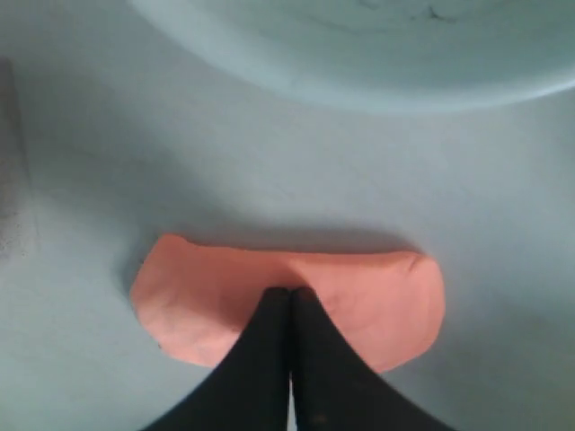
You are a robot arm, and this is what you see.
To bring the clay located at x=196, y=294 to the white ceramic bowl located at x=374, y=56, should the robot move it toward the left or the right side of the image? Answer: right
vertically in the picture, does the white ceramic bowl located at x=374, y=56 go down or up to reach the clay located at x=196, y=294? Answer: down
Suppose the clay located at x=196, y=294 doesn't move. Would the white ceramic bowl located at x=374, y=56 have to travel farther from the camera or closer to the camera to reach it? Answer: farther
